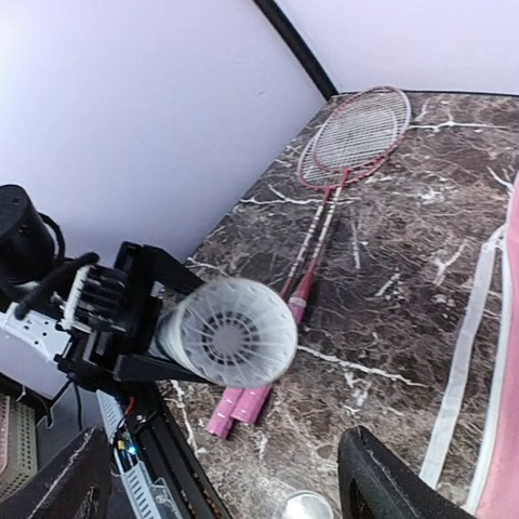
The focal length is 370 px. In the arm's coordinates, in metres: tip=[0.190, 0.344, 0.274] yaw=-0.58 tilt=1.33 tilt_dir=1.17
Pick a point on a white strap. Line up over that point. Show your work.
White strap: pixel (452, 400)
Where the gripper would land: (415, 506)
Offset right in the image ≈ 0.058 m
Offset up in the image ≈ 0.083 m
Image right, in the arm's axes = (cos(yaw), sin(yaw)) = (cos(-0.58), sin(-0.58)) = (0.836, -0.548)
Image up, in the arm's axes = (-sin(yaw), cos(yaw)) = (0.548, 0.836)
Move = offset right × image right + offset up × image up = 0.058 × (0.836, -0.548) + 0.083 × (0.548, 0.836) = (0.094, 0.038) m
Goal = tip + move = (0.190, 0.344) + (0.094, 0.038) = (0.284, 0.382) m
Distance to move = √(0.094² + 0.038²) = 0.101 m
Lined up to begin with (within 0.02 m)? 0.101 ≥ 0.02, so no
